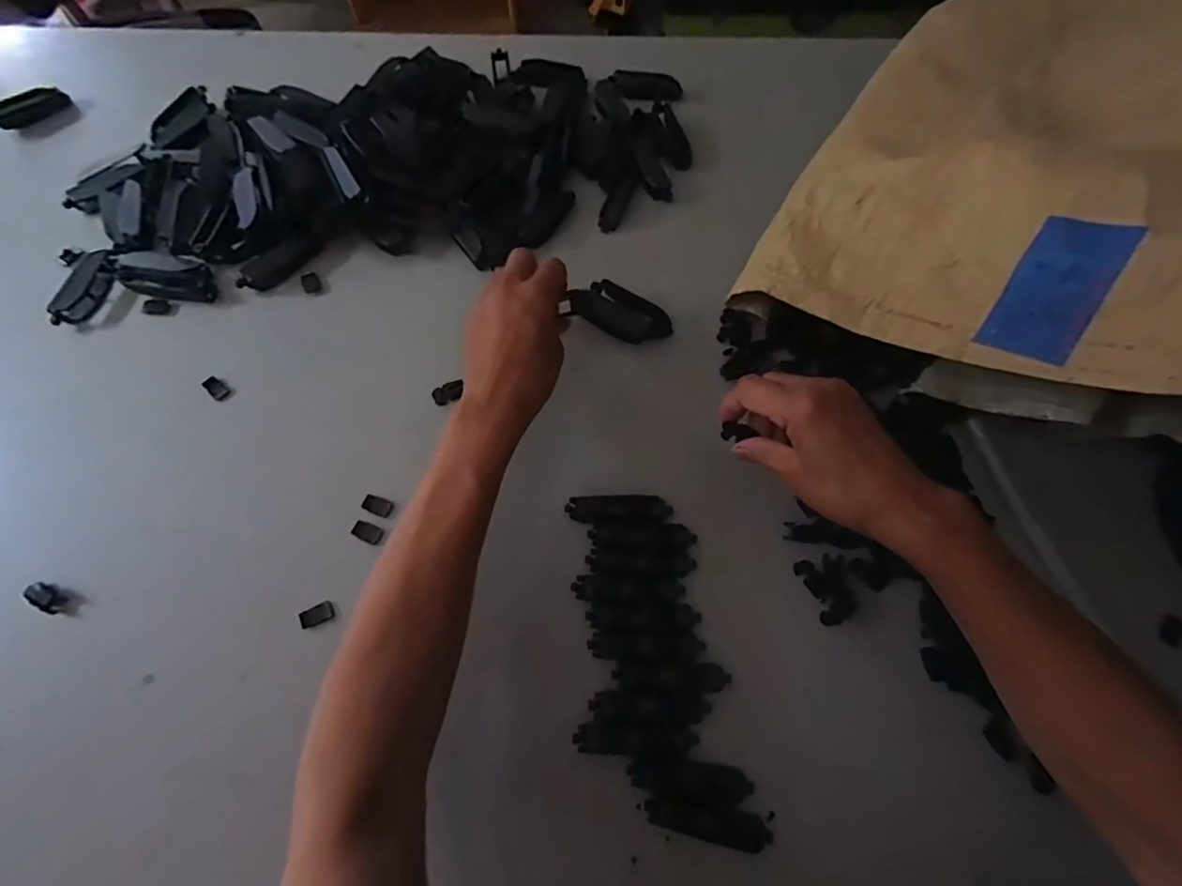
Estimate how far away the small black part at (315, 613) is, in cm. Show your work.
Edge pixels: (300, 623), (334, 607)
Actual size ~ 2.6 cm
Size in pixels = sqrt((334 - 300)**2 + (623 - 607)**2) = 38 px
Focal length ~ 530 px
Depth = focal length * actual size / size in pixels = 530 * 2.6 / 38 = 36.3 cm
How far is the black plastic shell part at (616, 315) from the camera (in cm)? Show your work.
Edge pixels: (568, 290), (670, 335)
Actual size ~ 9.5 cm
Size in pixels = sqrt((670 - 568)**2 + (335 - 290)**2) = 111 px
Depth = focal length * actual size / size in pixels = 530 * 9.5 / 111 = 45.4 cm
